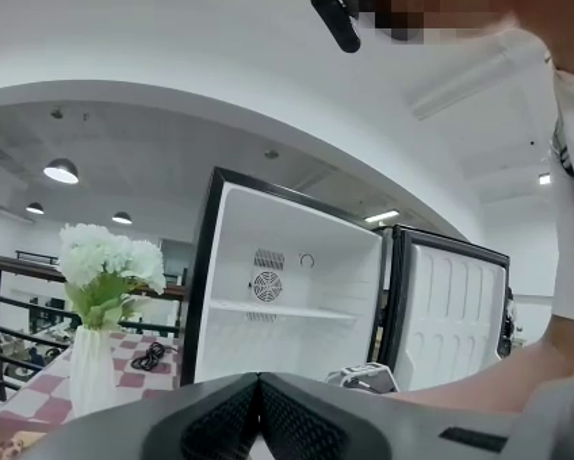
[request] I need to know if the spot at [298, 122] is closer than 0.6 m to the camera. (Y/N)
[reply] N.
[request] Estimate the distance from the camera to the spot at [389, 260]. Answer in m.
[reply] 0.46
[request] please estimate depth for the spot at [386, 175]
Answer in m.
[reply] 1.82
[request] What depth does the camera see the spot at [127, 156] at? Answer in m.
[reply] 2.81
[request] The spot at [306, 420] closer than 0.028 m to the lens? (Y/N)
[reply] N.
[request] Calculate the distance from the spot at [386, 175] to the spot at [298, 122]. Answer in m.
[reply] 0.93
